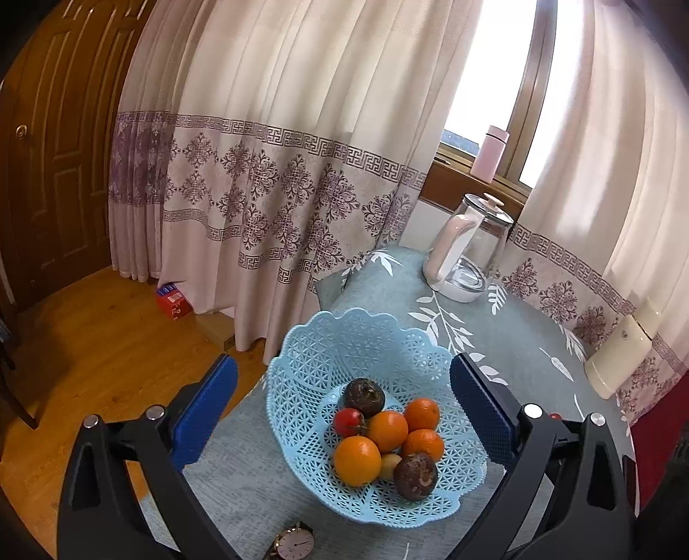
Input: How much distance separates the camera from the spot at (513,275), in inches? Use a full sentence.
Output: The depth of the spot at (513,275) is 23.3 in.
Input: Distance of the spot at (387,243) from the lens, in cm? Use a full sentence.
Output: From where the picture was taken, the spot at (387,243) is about 72.9 cm away.
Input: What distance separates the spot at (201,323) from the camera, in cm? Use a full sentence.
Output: In camera coordinates, the spot at (201,323) has a depth of 108.5 cm.
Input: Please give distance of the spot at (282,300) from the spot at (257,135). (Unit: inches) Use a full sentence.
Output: As the crow flies, the spot at (282,300) to the spot at (257,135) is 21.6 in.
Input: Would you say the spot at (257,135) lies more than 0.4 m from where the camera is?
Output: Yes.
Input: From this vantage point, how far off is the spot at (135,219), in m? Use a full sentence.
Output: The spot at (135,219) lies at roughly 0.977 m from the camera.
